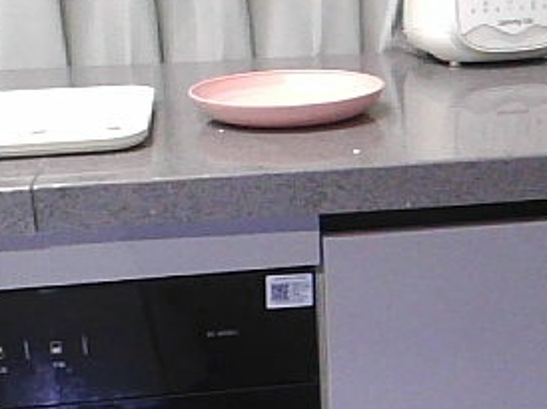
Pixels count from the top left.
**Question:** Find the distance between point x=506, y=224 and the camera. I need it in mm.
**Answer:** 832

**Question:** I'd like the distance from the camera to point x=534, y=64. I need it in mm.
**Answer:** 1240

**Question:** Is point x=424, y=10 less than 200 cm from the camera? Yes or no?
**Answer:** Yes

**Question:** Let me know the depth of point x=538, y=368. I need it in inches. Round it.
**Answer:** 34

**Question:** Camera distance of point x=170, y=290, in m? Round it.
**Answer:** 0.84

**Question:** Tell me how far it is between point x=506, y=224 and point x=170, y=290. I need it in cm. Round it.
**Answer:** 29

